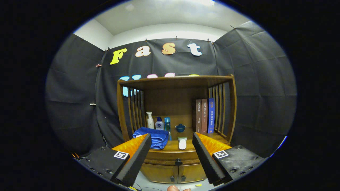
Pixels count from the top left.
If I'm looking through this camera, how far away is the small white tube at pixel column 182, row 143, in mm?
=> 380 millimetres
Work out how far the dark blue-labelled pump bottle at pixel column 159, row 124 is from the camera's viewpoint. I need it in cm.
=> 58.3 centimetres
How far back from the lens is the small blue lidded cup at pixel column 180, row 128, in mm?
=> 563 millimetres
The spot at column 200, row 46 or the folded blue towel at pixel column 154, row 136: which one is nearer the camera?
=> the folded blue towel at pixel column 154, row 136
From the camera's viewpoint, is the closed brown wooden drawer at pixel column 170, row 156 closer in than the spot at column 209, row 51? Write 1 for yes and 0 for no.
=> 1
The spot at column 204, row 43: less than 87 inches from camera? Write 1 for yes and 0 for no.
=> 1
